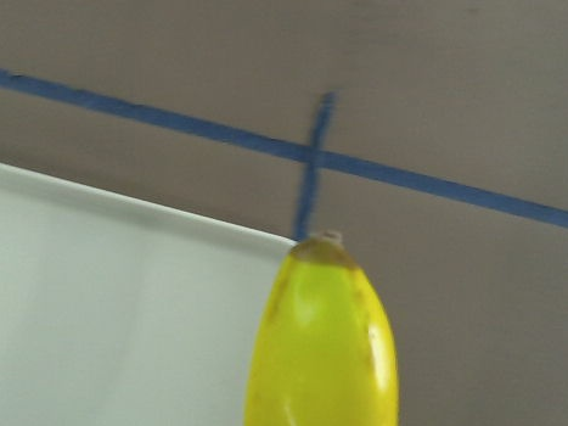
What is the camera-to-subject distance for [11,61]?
0.989 feet

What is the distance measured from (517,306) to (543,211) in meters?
0.057

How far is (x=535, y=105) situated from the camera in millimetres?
335

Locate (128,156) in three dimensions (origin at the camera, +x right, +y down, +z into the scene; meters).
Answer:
(-0.084, -0.031, 0.304)

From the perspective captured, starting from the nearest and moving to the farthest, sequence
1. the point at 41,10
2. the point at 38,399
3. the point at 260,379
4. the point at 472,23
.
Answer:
the point at 260,379 < the point at 38,399 < the point at 41,10 < the point at 472,23

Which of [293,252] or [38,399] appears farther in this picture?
[38,399]

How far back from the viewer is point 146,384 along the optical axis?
11.46 inches

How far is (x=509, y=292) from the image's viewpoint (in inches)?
12.68

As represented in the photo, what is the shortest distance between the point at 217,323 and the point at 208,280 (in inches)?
0.90

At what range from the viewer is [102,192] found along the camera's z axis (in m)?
0.291

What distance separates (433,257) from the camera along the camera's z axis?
31.9cm

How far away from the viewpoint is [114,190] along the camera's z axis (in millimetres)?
301

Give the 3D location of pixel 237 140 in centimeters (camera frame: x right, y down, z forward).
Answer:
(-2.6, -4.0, 31.2)

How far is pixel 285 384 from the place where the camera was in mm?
130

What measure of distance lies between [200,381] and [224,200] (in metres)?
0.096

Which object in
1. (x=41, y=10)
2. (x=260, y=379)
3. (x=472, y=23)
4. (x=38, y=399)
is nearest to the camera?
(x=260, y=379)

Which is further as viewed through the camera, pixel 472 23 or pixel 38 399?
pixel 472 23

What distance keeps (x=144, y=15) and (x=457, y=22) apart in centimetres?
18.2

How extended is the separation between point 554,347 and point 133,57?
0.285 m

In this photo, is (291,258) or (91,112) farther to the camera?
(91,112)

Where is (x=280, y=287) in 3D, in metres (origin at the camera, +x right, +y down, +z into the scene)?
(-0.001, 0.019, 0.143)

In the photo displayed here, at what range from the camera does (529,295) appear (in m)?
0.323

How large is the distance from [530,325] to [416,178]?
0.343 ft
